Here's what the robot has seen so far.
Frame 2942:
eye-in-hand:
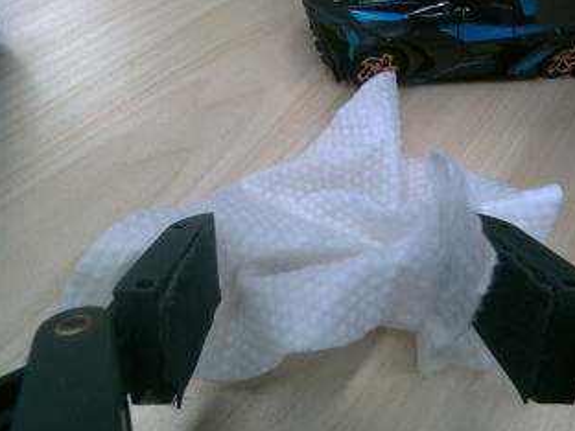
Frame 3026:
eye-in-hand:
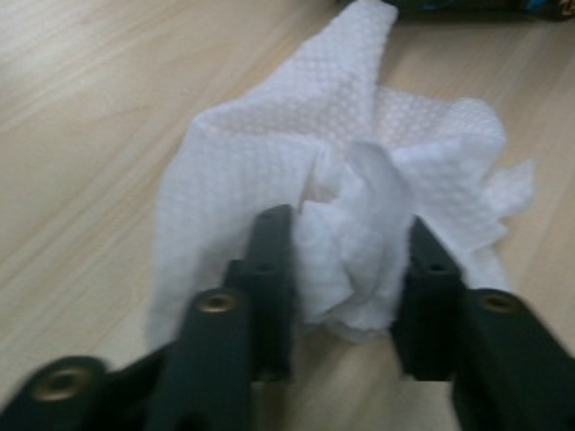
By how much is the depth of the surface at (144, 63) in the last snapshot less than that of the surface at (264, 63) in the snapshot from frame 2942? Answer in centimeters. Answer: 2.7 centimeters
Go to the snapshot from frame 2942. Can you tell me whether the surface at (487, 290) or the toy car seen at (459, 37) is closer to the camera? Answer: The surface at (487, 290)
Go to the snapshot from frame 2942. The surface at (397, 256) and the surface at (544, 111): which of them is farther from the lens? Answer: The surface at (544, 111)
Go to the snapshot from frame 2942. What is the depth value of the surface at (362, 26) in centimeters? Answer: 14.9 centimeters
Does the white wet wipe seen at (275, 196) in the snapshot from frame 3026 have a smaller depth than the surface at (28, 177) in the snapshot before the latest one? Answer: Yes
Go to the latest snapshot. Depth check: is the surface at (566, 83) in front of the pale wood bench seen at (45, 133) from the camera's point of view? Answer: No
